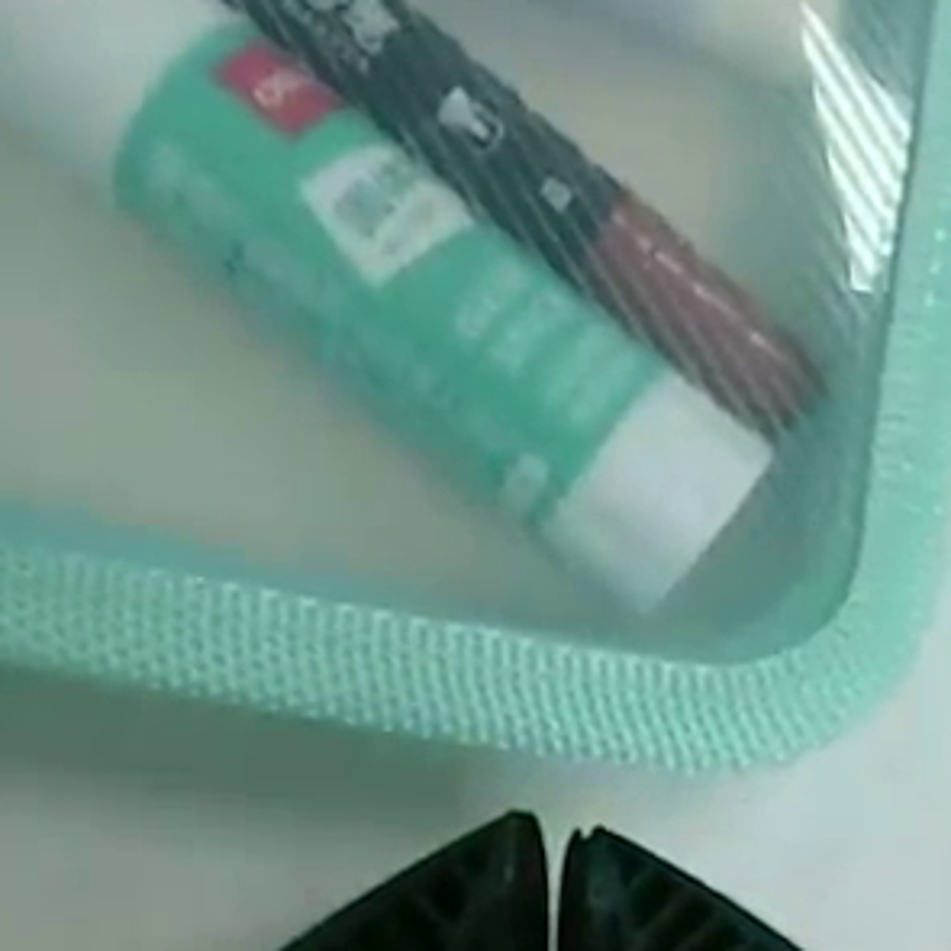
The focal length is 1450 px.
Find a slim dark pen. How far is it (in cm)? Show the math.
Location: (507, 182)
Edges: (442, 177), (511, 92)
Apparent size = sqrt((511 - 442)^2 + (177 - 92)^2) = 109 px
Actual size: about 1.3 cm
Depth = focal length * actual size / apparent size = 1450 * 1.3 / 109 = 17.3 cm
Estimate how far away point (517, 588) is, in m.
0.170
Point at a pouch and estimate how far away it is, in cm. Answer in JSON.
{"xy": [217, 633], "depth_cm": 14.4}
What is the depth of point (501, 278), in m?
0.161
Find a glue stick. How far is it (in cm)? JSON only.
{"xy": [346, 246], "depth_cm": 15.8}
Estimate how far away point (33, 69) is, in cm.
15.4
